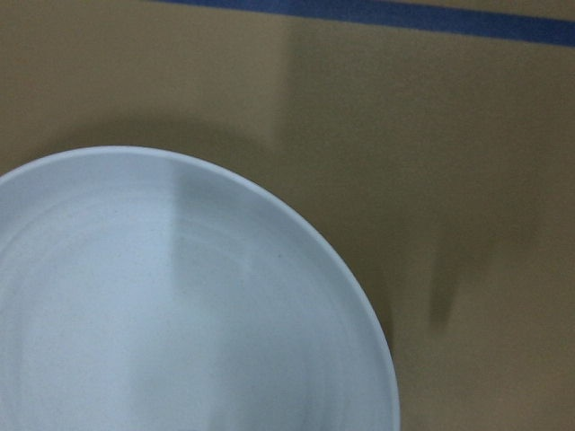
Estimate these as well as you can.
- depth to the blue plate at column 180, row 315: 0.20m
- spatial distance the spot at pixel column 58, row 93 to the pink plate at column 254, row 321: Not in this picture
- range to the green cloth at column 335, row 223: Not in frame
